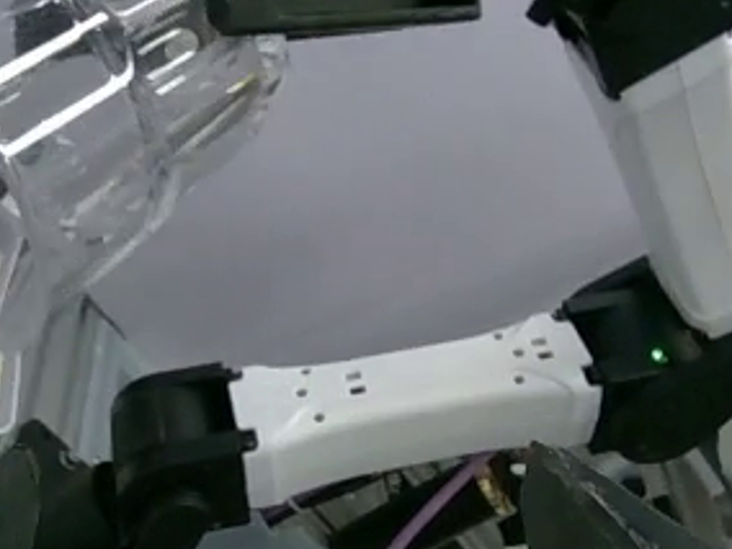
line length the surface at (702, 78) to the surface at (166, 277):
51 centimetres
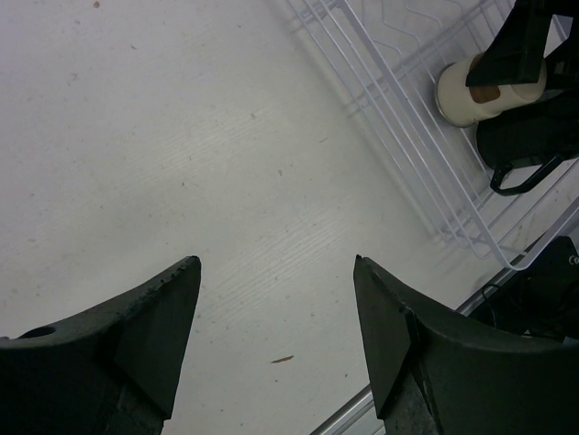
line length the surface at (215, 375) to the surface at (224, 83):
30 centimetres
